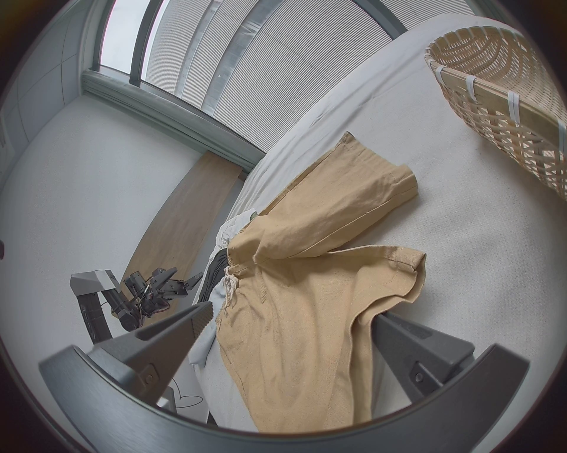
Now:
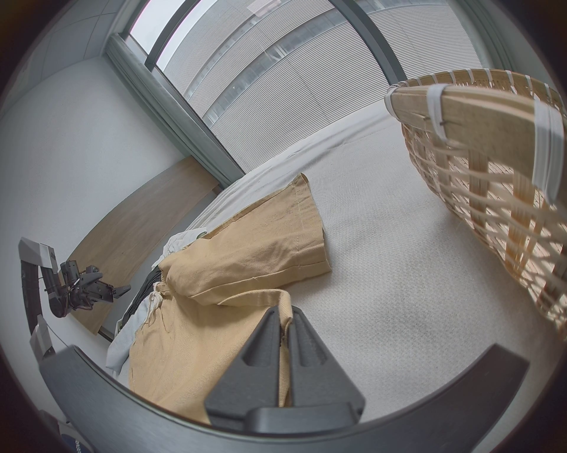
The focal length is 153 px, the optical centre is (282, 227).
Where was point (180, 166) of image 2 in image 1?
[201, 163]
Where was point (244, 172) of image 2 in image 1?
[264, 152]
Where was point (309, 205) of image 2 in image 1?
[370, 154]
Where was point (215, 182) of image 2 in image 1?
[238, 169]
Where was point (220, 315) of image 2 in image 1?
[332, 257]
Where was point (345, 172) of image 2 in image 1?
[390, 123]
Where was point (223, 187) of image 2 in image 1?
[247, 171]
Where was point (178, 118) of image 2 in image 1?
[184, 119]
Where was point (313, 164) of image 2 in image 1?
[350, 122]
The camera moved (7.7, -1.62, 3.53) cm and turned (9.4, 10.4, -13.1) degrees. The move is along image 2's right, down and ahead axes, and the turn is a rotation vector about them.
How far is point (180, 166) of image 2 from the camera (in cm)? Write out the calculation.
Match in image 1: (201, 163)
Lens distortion: too large to triangulate
Depth by eye: about 110.3 cm
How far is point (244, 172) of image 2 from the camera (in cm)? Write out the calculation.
Match in image 1: (264, 152)
Lens distortion: small
Corrected for the turn = (264, 152) rotated by (-9.4, -10.4, 13.1) degrees = (252, 174)
Disparity in x = 252 - 244 = 8 px, too small to triangulate
Depth by eye: about 131.9 cm
